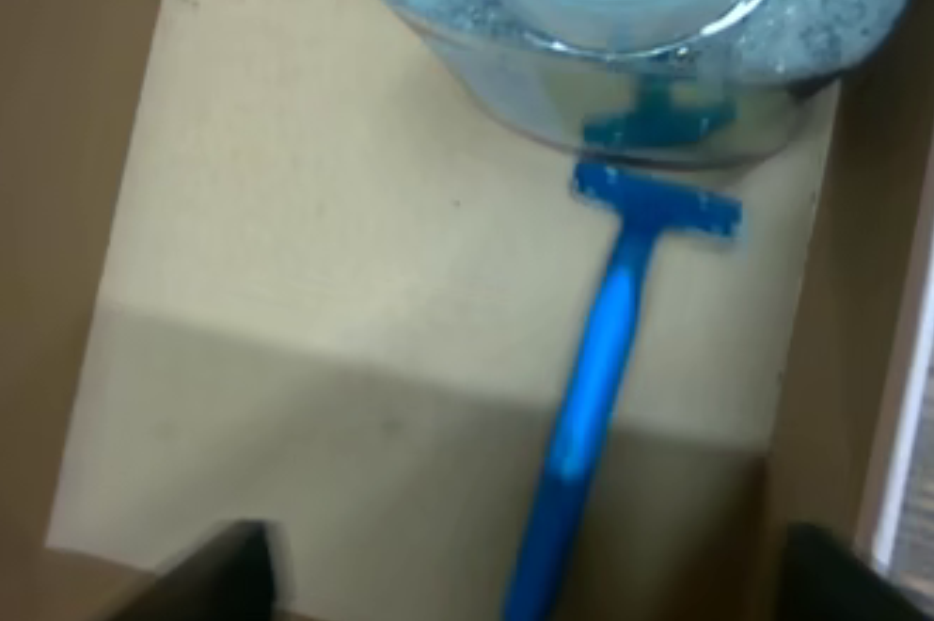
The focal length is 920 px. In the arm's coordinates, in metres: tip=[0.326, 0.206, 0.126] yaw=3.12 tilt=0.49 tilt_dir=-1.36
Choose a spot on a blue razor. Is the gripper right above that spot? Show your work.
Blue razor: at (596, 399)
Where the gripper would land: (574, 412)
Error right in the image ≈ 0.005 m
Error up in the image ≈ 0.003 m
Image right, in the arm's axes = (cos(yaw), sin(yaw)) = (cos(3.12), sin(3.12)) = (-1.000, 0.022)
Image up, in the arm's axes = (-sin(yaw), cos(yaw)) = (-0.022, -1.000)
Move = error right × image right + error up × image up = 0.005 × (-1.000, 0.022) + 0.003 × (-0.022, -1.000) = (-0.005, -0.003) m
Target = tip + move = (0.326, 0.206) + (-0.005, -0.003) = (0.321, 0.203) m
Length of the move = √((-0.005)² + (-0.003)²) = 0.006 m
Lined up (within 0.02 m)? 0.006 < 0.02, so yes
